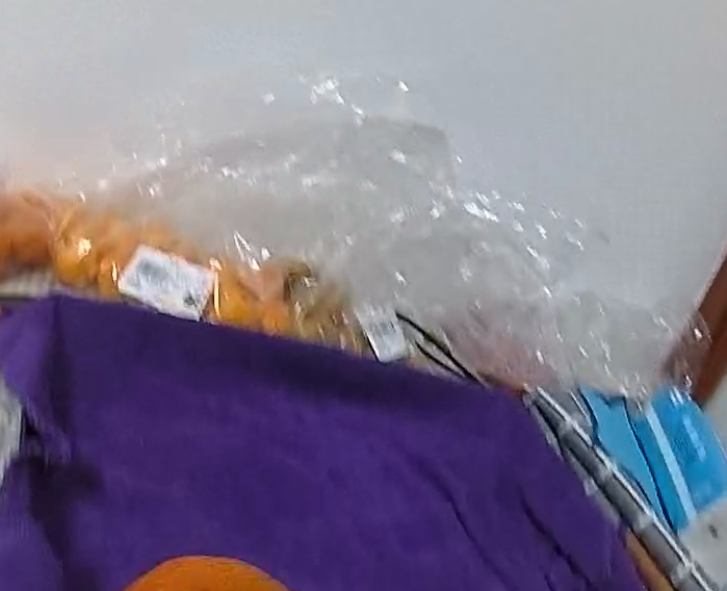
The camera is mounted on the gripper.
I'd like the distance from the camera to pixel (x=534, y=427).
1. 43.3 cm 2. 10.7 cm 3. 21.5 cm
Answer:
1
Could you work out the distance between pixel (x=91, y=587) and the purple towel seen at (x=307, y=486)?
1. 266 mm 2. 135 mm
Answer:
2
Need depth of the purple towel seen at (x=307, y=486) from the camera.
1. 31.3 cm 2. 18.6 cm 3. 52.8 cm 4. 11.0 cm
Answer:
1
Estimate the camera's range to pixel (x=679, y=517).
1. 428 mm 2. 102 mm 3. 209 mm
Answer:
1
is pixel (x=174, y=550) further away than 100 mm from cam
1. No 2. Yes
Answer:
2
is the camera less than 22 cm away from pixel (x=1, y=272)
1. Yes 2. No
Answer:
2
